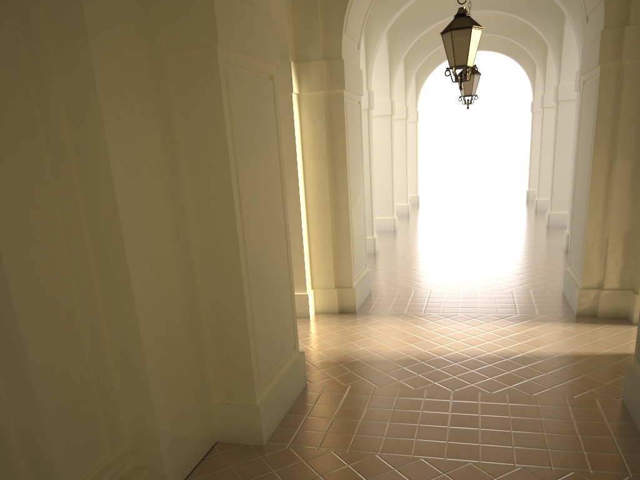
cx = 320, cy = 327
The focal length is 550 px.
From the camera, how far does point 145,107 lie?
421 centimetres

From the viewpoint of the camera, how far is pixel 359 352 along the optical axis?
764 cm

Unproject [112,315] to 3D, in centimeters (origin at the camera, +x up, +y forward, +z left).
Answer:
(9, 422, 160)

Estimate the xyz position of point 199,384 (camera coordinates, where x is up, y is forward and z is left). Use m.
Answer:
(-0.53, 5.13, 1.13)

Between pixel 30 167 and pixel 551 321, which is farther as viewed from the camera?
pixel 551 321

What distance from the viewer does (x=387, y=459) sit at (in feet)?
16.5

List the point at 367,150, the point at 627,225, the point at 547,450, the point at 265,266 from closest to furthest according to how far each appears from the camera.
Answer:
1. the point at 547,450
2. the point at 265,266
3. the point at 627,225
4. the point at 367,150

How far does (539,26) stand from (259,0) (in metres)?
13.1

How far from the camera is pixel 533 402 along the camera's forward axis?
5899mm

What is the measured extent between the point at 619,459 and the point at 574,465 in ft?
1.39

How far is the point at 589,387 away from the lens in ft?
20.1

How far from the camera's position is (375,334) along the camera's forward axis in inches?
327

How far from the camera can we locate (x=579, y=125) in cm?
890

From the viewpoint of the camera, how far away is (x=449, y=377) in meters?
6.66

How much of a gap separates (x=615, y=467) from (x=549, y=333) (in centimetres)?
349

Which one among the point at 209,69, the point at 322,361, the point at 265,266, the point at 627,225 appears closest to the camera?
the point at 209,69

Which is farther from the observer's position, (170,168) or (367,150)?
(367,150)

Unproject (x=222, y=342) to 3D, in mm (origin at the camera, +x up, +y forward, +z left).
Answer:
(-147, 5204, 930)

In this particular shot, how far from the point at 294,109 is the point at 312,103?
36 centimetres

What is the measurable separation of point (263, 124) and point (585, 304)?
5.84m

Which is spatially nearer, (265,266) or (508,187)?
(265,266)

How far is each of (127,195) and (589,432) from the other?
15.1ft

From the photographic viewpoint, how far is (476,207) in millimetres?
22592
